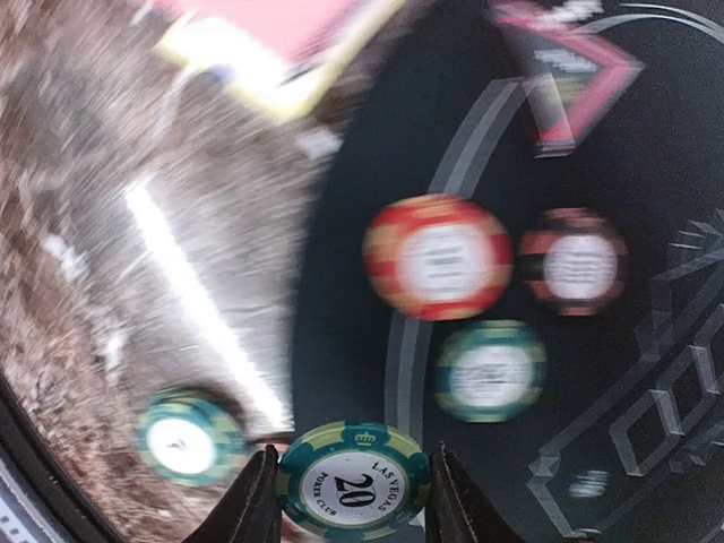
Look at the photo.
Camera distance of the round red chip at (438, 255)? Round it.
Around 13 cm.

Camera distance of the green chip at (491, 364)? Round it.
Around 14 cm.

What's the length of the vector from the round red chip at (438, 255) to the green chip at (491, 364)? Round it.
roughly 5 cm

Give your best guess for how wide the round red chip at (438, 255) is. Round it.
It measures about 5 cm.

